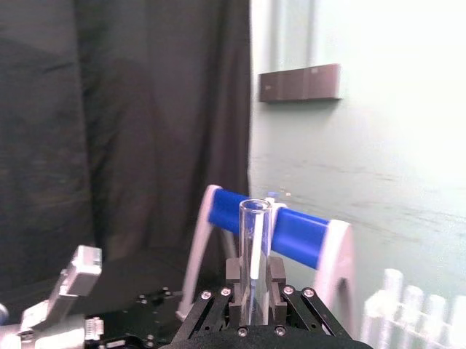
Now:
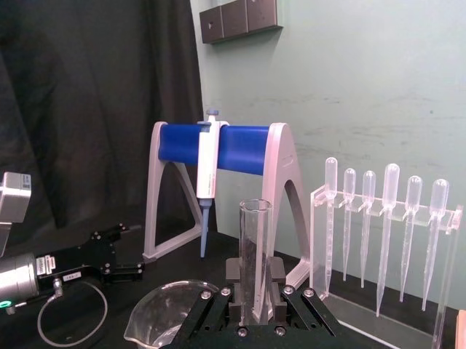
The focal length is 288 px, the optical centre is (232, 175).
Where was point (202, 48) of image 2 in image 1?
[257, 105]
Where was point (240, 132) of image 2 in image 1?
[297, 219]
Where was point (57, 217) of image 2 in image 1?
hidden
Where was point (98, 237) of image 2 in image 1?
[144, 301]
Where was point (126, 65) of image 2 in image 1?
[184, 116]
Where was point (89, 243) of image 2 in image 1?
[135, 307]
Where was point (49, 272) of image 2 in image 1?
[96, 338]
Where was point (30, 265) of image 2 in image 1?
[81, 328]
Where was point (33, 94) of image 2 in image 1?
[99, 138]
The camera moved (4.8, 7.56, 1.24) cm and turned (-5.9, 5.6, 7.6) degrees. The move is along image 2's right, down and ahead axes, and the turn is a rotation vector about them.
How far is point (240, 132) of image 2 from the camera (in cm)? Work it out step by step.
Match in image 1: (297, 219)
Lens distortion: small
Corrected for the turn = (297, 219) rotated by (5.9, -5.6, -7.6) degrees = (271, 182)
Disparity in y = 182 − 132 = 50 px
Pixels from centre = 182 − 175 = 7 px
Depth = (focal length × move down − pixels from centre × move ahead) ÷ disparity = (288 × 7.56 − 7 × 1.24) ÷ 50 = (2177.28 − 8.68) ÷ 50 = 2168.6 ÷ 50 = 43.4 cm
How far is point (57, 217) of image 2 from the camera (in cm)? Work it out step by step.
Match in image 1: hidden, so can't triangulate
Depth ≈ 76.6 cm
